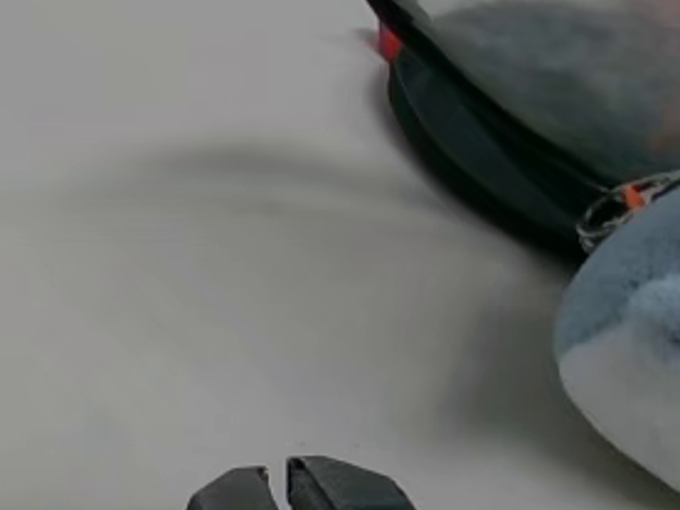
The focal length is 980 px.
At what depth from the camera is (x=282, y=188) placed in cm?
26.0

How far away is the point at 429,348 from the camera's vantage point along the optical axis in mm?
222

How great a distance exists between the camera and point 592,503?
0.190m

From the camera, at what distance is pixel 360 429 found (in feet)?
0.639

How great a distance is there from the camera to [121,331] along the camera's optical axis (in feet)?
0.664

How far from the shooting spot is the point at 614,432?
17.8 cm

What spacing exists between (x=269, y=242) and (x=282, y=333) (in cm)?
3.3

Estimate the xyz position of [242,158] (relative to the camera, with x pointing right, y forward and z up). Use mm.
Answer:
(-27, 266, 26)

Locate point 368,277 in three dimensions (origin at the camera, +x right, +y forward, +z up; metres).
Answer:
(0.006, 0.239, -0.006)

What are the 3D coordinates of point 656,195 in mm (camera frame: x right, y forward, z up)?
(62, 207, 11)

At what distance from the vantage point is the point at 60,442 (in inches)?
6.78

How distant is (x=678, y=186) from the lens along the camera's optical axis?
0.195 metres

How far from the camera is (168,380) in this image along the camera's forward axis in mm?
194
